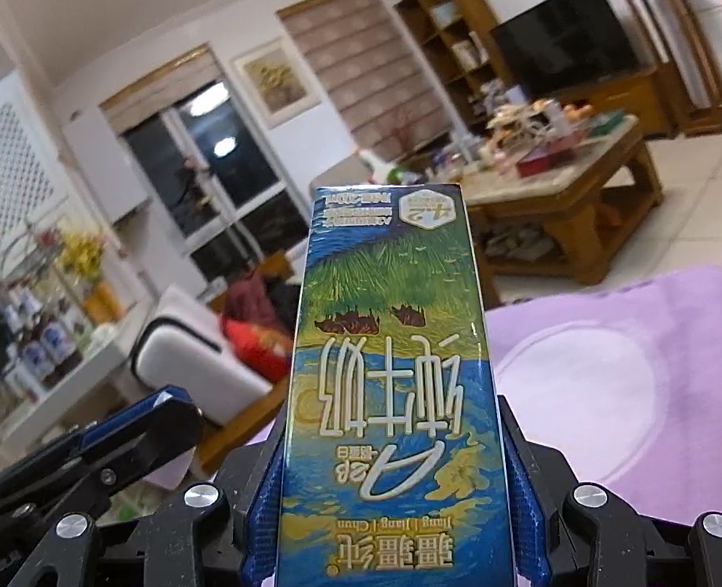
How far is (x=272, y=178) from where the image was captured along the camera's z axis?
3923 mm

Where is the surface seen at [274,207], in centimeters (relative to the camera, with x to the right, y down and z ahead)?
(-78.0, -76.8, 395.6)

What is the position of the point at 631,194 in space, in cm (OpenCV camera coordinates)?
(141.6, -53.6, 204.5)

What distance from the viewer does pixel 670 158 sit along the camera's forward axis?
7.687 feet

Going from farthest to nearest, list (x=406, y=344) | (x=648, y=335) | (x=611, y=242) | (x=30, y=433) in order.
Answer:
(x=611, y=242) → (x=30, y=433) → (x=648, y=335) → (x=406, y=344)

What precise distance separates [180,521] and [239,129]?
412.0cm

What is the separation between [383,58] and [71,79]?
120.56 inches

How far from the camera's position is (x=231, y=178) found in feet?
12.418

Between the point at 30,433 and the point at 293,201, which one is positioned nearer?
the point at 30,433

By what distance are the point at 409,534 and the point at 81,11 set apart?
12.256 feet

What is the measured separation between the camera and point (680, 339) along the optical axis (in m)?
0.304

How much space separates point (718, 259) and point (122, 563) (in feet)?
6.382

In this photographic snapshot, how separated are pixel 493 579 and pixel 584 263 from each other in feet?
6.205

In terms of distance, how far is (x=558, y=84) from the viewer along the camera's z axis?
3.295 m

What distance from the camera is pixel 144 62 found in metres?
3.348

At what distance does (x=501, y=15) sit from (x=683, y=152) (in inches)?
92.51

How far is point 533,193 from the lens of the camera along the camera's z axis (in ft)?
5.806

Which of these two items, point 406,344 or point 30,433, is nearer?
point 406,344

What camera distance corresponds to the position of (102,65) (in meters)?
3.208

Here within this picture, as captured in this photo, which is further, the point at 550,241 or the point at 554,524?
the point at 550,241

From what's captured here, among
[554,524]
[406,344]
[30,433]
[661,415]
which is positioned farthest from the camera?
[30,433]

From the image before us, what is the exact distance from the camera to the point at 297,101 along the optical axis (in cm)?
391.7

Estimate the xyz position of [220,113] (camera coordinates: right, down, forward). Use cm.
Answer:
(-127.0, -159.9, 368.0)
